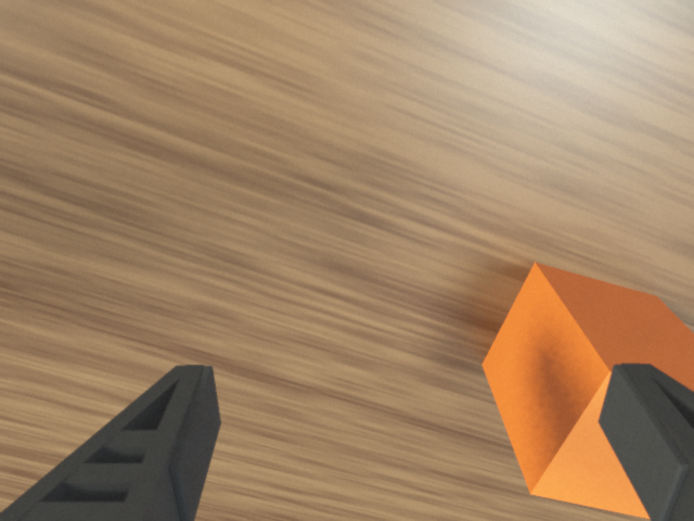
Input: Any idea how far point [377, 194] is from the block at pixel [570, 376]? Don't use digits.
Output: Seven centimetres
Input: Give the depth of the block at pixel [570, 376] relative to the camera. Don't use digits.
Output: Fifteen centimetres
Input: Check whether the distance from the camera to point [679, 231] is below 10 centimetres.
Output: No
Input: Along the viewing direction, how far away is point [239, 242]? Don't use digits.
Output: Seventeen centimetres
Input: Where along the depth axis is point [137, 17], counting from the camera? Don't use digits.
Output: Fourteen centimetres
